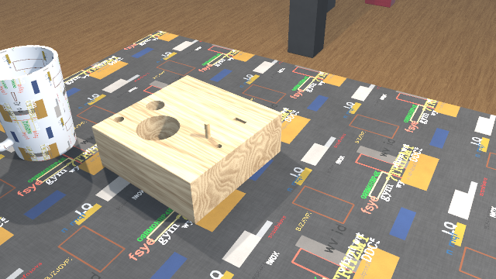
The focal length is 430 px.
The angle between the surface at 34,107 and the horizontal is 86 deg.
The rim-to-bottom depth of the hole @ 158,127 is 0.029 metres.
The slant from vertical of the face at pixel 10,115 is 4 deg.
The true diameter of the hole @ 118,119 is 0.012 metres.
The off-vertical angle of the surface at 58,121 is 4 deg.
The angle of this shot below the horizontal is 37 deg.
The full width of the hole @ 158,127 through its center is 0.047 metres.
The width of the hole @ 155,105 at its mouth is 0.022 metres.
